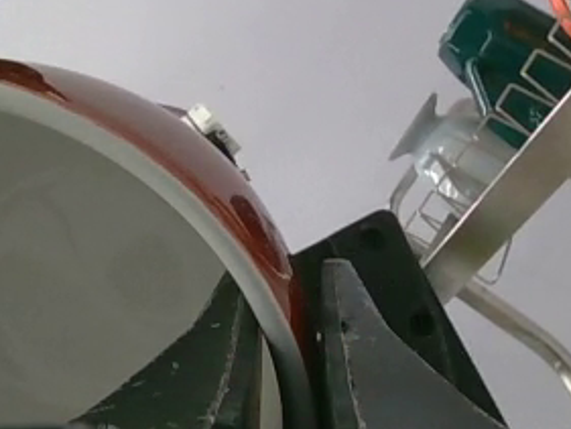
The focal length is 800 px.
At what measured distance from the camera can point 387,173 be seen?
2.793 ft

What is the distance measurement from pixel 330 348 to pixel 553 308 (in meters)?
0.79

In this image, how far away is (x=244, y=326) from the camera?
10.8cm

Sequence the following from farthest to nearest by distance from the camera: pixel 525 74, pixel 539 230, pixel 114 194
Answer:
1. pixel 539 230
2. pixel 525 74
3. pixel 114 194

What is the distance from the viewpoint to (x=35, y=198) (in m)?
0.15

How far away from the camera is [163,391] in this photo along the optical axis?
87 mm

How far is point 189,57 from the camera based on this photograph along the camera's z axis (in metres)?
0.87

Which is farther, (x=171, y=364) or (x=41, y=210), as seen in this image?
(x=41, y=210)

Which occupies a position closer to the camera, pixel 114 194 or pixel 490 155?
pixel 114 194

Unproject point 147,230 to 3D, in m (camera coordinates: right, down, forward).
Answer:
(-0.026, 0.003, 0.155)

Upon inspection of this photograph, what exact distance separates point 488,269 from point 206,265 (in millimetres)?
727

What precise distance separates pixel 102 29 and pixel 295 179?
273mm

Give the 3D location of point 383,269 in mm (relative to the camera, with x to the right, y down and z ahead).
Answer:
(30, 17, 245)

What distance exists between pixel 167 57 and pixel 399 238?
0.67 m

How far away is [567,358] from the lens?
1.964 feet

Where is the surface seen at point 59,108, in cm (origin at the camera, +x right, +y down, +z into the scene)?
(-3.0, -1.4, 10.7)

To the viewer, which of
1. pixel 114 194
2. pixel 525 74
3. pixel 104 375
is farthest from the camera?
pixel 525 74

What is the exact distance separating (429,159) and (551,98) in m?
0.10

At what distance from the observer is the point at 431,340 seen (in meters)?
0.23

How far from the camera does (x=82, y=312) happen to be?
16.6 centimetres

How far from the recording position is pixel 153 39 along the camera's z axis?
2.871 ft

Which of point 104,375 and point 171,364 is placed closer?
point 171,364

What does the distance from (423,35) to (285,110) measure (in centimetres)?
16.8
